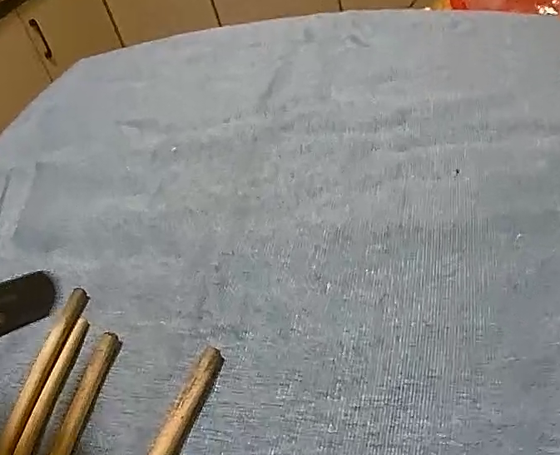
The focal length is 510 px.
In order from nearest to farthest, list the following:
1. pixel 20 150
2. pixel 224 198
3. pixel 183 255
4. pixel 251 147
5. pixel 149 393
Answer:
pixel 149 393 < pixel 183 255 < pixel 224 198 < pixel 251 147 < pixel 20 150

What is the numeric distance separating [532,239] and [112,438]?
0.635 feet

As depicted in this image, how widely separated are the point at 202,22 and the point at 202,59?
115.7 centimetres

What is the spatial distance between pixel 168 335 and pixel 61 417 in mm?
59

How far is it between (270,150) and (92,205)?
0.368 feet

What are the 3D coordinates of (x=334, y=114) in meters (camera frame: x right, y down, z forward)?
(0.033, -0.071, 0.311)

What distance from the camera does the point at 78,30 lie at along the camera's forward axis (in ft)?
4.48

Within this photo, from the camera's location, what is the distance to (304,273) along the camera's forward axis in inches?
8.59

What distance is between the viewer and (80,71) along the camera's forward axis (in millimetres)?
514

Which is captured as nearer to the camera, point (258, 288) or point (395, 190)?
point (258, 288)

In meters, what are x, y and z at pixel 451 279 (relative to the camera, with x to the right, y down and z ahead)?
(0.069, 0.020, 0.198)

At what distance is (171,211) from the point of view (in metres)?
0.27

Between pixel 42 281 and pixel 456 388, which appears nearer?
pixel 456 388

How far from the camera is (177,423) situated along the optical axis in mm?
171

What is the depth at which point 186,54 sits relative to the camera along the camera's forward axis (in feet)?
1.49

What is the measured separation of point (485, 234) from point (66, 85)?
446 millimetres

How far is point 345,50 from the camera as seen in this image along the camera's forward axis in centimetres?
38.2

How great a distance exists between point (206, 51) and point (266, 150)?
0.20 metres

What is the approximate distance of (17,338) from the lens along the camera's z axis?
0.23m

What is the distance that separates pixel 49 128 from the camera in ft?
1.36

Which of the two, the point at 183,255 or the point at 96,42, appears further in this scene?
the point at 96,42

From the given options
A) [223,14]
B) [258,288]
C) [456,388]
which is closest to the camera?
[456,388]

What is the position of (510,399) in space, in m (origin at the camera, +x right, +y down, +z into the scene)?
(0.079, 0.056, 0.155)
